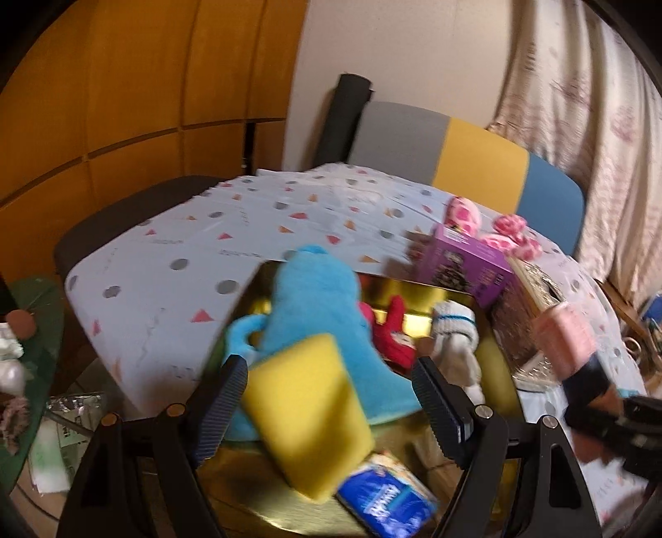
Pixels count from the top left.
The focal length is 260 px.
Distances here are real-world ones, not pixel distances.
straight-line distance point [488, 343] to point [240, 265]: 13.7 inches
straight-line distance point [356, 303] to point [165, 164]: 34.5 inches
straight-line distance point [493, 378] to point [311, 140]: 57.1 inches
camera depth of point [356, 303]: 9.1 inches
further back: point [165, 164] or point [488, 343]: Point [165, 164]
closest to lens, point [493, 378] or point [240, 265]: Point [493, 378]
